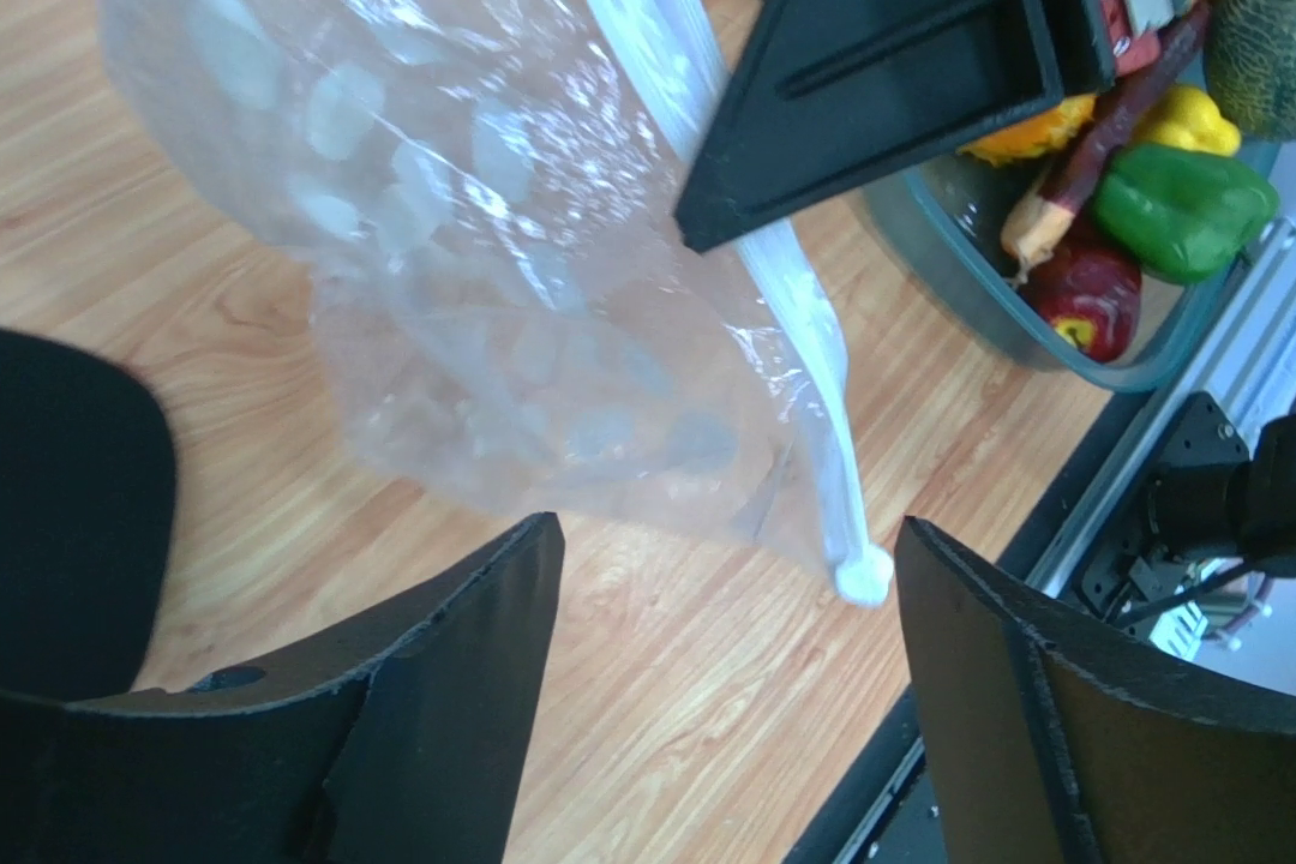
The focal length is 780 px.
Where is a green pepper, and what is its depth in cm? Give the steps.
Pixel: (1187, 202)
Edge pixels: (1127, 149), (1237, 255)
Size in pixels = √((1237 - 1127)² + (255 - 149)²) = 153 px
Actual size ≈ 8.6 cm
Distance from the camera = focal length × actual size / size in pixels = 780 × 8.6 / 153 = 43.8 cm
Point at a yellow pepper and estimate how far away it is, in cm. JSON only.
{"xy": [1182, 124], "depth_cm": 48.5}
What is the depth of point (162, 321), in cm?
32.1
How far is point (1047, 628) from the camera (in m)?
0.092
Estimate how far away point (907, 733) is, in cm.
45.3
